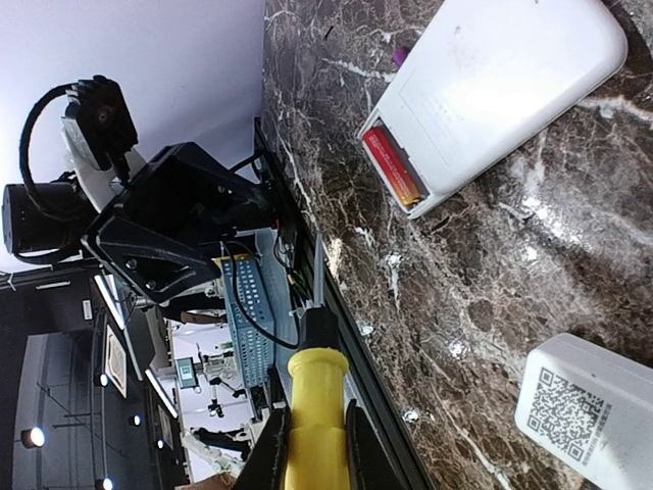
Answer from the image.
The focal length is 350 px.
- What distance separates the spot at pixel (407, 189) from the camera in cm? No need to be exact.
- 16 cm
- camera to the spot at pixel (323, 101) distance pls
Measure in cm. No need to be exact.
- 28 cm
- Report the depth value at the spot at pixel (275, 319). Measure in cm. No need to be exact.
- 67 cm
- For this image, determine the depth of the spot at pixel (612, 210). Measure in cm. No need to be exact.
- 8 cm
